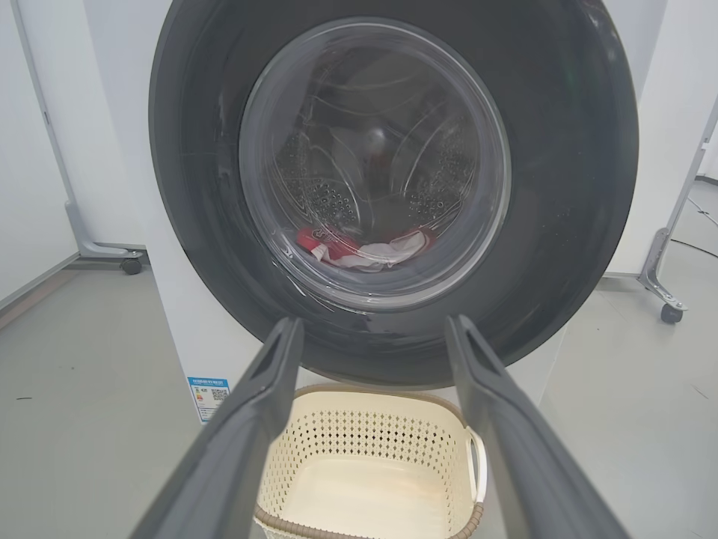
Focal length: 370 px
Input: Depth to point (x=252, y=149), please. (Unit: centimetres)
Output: It's about 37.6 cm away.
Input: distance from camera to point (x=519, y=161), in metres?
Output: It's about 0.355 m away.
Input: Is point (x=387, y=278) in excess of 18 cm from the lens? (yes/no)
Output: Yes
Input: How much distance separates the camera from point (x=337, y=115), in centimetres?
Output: I'd say 39.1 cm.
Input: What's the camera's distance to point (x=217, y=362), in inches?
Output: Somewhere near 20.4 in.
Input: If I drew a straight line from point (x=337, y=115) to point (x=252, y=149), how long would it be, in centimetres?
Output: About 9.5 cm, straight-line.
